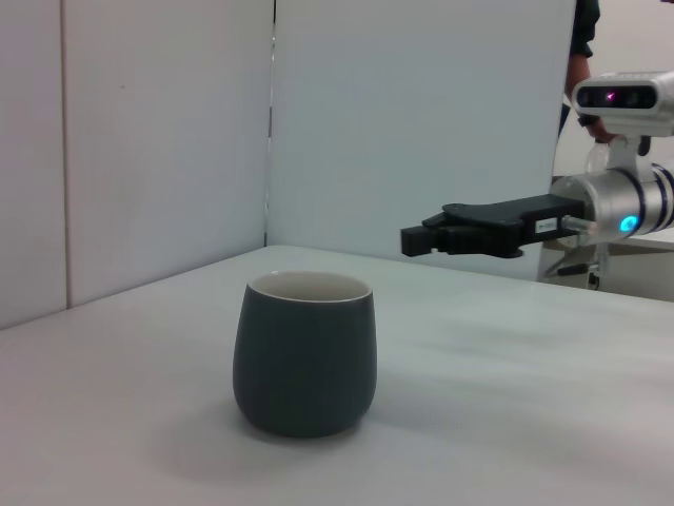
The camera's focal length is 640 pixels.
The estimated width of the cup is 8.9 centimeters.
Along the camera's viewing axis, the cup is 37.7 centimeters out.
